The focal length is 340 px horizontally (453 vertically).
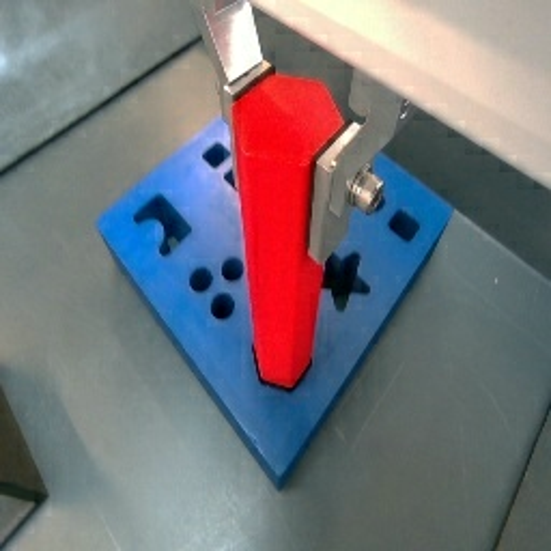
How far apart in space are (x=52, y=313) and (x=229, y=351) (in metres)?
0.191

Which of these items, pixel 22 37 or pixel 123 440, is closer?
pixel 123 440

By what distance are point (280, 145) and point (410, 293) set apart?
0.800 feet

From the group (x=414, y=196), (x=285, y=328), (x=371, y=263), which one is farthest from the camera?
(x=414, y=196)

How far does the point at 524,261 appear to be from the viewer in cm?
33.2

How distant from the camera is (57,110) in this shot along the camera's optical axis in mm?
420

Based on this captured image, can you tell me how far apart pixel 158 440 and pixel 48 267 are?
18.5 cm

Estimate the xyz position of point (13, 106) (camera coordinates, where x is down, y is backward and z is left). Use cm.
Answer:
(-15.1, -39.8, 30.5)

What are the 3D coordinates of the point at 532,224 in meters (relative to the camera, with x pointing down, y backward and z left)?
(-0.036, -0.314, -0.249)

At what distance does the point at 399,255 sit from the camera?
27.8 centimetres

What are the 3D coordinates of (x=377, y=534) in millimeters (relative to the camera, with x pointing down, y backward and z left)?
(139, -238, -77)

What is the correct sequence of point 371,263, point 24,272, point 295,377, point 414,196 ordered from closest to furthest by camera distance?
point 295,377 → point 371,263 → point 414,196 → point 24,272

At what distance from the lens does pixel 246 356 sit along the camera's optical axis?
0.243 meters

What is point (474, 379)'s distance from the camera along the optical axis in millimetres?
284

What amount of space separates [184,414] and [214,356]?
61 millimetres

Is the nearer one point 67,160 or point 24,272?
point 24,272

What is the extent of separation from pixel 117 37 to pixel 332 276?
387mm

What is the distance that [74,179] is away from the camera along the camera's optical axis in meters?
0.390

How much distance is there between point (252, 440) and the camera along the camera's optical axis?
0.220 meters

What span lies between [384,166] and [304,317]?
0.644ft

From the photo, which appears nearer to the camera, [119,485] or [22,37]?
[119,485]

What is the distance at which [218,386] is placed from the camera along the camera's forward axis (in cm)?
23.3

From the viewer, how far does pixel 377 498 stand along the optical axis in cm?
24.8
